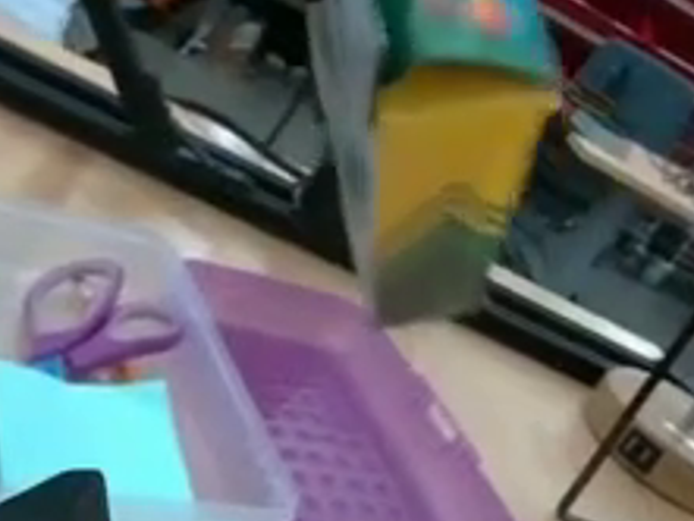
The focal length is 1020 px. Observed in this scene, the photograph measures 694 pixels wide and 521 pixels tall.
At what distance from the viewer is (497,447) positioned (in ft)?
2.009

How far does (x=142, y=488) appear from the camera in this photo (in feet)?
1.243

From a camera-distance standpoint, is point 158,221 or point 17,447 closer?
point 17,447

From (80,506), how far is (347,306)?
504mm

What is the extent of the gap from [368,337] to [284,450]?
11.8cm

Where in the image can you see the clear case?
(95, 406)

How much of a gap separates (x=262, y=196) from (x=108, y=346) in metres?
0.292

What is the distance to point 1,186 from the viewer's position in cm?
58.3

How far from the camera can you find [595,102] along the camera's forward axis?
352.2 centimetres

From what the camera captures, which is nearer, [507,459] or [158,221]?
[507,459]

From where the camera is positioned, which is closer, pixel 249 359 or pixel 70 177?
pixel 249 359

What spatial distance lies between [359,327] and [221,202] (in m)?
0.176

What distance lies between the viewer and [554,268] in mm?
3383

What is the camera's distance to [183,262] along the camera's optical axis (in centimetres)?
51.0

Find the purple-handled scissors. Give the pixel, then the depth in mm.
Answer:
[86, 315], 475 mm

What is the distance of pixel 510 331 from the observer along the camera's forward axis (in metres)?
0.771

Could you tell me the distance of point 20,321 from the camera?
1.529ft

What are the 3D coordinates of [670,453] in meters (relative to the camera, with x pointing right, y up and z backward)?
(0.217, -0.130, -0.668)

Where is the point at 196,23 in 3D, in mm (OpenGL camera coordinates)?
(-543, 849, -3745)
